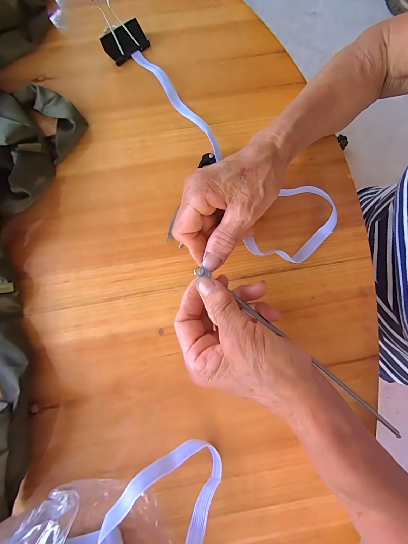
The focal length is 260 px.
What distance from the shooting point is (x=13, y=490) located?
0.804 feet

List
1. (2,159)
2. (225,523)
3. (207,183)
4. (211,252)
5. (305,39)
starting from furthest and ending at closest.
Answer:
(305,39), (2,159), (225,523), (211,252), (207,183)

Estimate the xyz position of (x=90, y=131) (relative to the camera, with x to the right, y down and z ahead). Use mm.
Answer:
(-128, -166, 292)

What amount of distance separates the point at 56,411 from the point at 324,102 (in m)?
0.36

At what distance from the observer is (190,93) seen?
0.28 m

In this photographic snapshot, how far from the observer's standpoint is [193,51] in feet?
0.94

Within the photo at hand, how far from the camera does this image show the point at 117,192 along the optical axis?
280mm

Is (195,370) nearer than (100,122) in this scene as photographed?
Yes

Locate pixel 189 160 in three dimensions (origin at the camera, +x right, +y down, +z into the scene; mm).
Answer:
(-15, -128, 273)

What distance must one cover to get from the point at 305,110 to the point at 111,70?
0.830 feet

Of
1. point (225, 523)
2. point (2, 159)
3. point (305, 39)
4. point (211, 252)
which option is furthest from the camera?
point (305, 39)

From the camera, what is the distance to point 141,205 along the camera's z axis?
0.899 feet

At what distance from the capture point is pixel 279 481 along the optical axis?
23.2cm

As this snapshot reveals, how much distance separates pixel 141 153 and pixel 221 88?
124 mm

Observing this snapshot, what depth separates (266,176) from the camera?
178 mm

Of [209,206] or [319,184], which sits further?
[319,184]

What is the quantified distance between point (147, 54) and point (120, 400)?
15.17 inches

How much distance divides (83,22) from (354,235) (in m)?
0.43

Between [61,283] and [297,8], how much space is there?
1.70 m

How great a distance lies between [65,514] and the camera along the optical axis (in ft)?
0.57

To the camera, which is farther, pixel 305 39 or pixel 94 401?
pixel 305 39

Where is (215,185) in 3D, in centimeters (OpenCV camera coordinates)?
(1.0, -6.5, 17.8)

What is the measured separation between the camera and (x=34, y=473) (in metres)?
0.26
